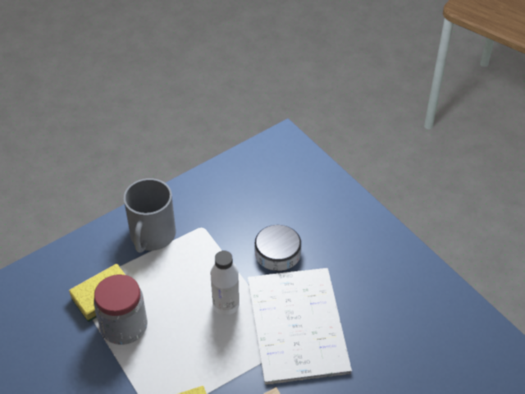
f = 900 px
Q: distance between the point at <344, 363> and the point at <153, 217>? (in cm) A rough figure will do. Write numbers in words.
forty-one centimetres
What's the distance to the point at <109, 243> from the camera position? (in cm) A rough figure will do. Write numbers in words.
one hundred sixty-five centimetres
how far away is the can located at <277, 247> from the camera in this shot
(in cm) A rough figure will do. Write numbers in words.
one hundred sixty centimetres
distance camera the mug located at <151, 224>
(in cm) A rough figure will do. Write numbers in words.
one hundred fifty-eight centimetres
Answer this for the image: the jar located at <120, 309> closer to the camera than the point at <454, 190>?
yes
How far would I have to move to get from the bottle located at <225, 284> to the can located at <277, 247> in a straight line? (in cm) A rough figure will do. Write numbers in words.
sixteen centimetres
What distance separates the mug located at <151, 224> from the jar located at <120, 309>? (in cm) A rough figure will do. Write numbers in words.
twenty centimetres
